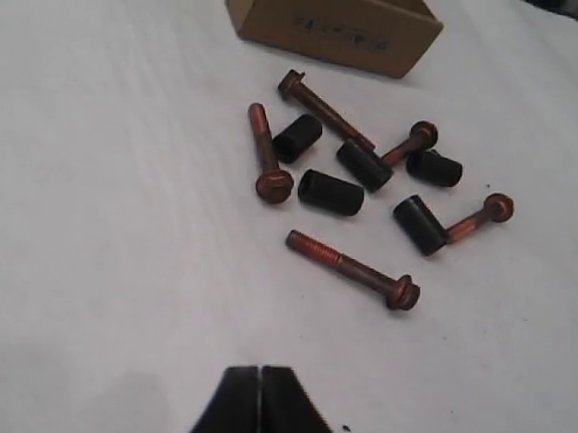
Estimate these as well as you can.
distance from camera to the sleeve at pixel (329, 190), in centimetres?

That's 31.8 centimetres.

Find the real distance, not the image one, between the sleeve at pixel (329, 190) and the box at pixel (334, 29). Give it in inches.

I'd say 5.5 inches.

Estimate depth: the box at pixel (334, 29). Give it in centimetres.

39.3 centimetres from the camera.

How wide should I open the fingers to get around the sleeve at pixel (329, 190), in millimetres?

Best guess: 19 millimetres.

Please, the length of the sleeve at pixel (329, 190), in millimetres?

Maybe 37 millimetres.

